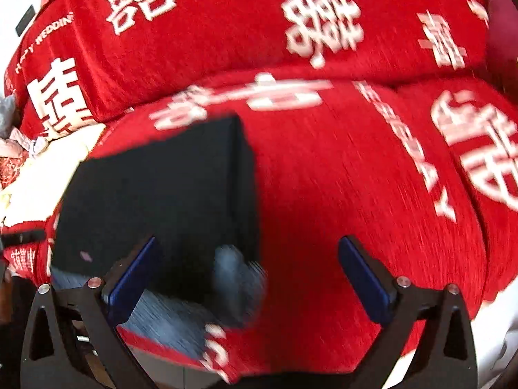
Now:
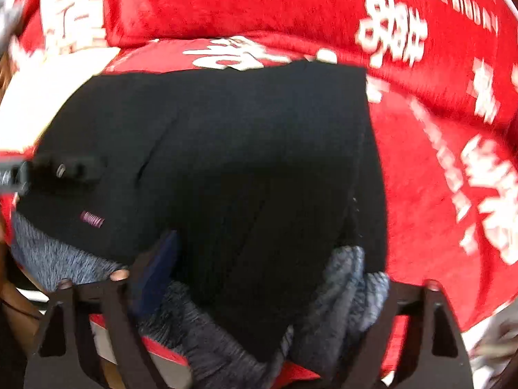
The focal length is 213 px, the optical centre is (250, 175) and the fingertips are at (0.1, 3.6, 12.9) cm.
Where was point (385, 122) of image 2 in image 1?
[325, 122]
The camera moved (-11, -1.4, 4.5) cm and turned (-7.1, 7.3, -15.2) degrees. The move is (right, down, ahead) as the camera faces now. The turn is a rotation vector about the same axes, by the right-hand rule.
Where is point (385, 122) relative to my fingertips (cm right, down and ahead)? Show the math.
In image 1: (325, 122)
Lens distortion: too large to triangulate
Depth ≈ 23.6 cm
Right of the camera ≈ 18.0 cm
Down from the camera ≈ -7.1 cm
Offset = (right, down, depth) − fingertips = (18.0, -7.1, 23.6) − (0.1, 3.6, 12.9) = (17.9, -10.7, 10.7) cm
Between the fingers? no
